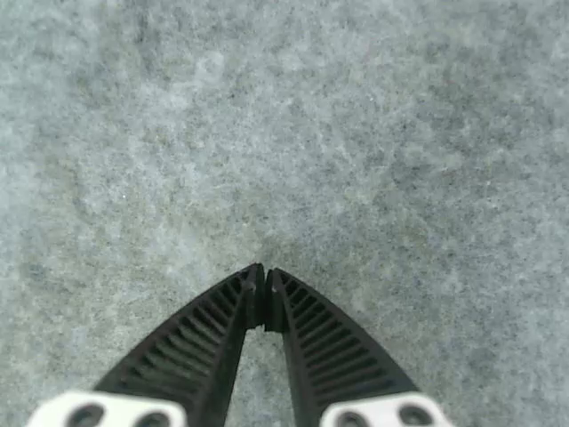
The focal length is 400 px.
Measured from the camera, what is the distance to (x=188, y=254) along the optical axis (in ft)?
0.467

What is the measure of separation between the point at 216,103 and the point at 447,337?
11.7 centimetres

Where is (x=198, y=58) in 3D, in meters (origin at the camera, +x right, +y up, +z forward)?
(-0.030, 0.056, 0.149)

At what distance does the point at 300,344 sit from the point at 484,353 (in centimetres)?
8.1

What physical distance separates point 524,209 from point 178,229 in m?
0.123

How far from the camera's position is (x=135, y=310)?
140 millimetres

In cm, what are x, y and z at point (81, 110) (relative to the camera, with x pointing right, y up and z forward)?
(-7.2, 3.7, 14.7)

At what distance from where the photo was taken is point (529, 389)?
140mm

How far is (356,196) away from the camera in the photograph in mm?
145

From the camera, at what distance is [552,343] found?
14.1cm

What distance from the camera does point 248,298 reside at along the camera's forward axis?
11.5cm

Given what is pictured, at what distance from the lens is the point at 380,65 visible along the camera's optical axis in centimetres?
14.9

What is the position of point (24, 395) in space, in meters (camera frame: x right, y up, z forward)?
(-0.087, -0.063, 0.137)

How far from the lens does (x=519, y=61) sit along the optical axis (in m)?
0.149

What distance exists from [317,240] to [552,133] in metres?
0.094

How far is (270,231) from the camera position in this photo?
14.3cm

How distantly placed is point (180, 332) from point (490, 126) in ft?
0.415

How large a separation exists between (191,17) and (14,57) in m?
0.067
